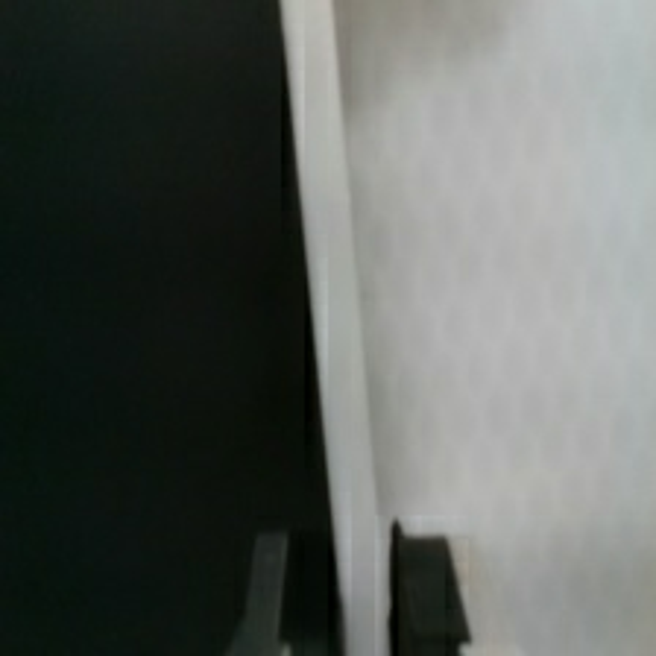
The distance between the lens and the point at (525, 490) is 97 millimeters.
Looking through the camera, the point at (390, 136) is about 91 millimeters away.
The point at (604, 206) has a depth from the camera of 91 millimeters.
From where the picture was taken, the point at (487, 188) is about 91 millimeters away.
The camera's distance to the point at (484, 420) comes out to 96 millimeters.
The photo places the point at (595, 136) at a depth of 90 millimeters.
A string stretched from the point at (487, 188) to the point at (390, 136) would measure 20 millimeters.
From where the picture was taken, the point at (206, 566) is about 102 millimeters away.
